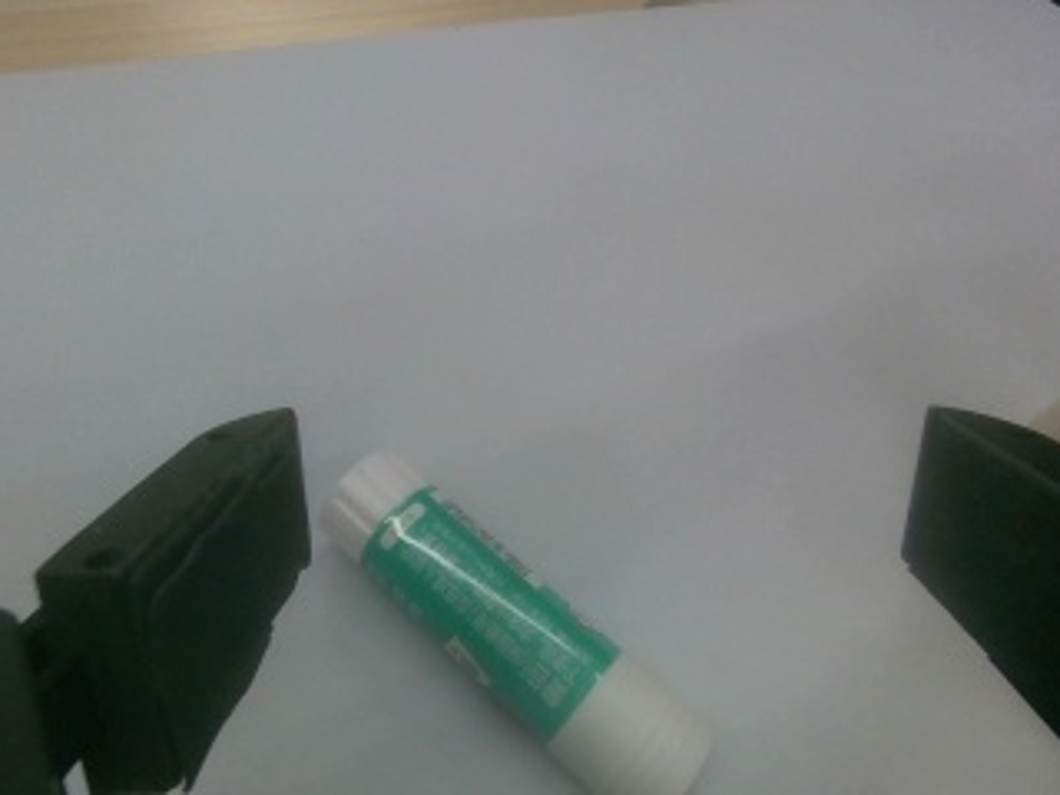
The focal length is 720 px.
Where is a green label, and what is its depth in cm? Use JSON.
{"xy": [515, 637], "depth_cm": 14.7}
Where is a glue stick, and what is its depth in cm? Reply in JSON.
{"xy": [601, 710], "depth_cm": 14.1}
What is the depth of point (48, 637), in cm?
6.1
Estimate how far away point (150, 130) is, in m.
0.249
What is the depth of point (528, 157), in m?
0.276
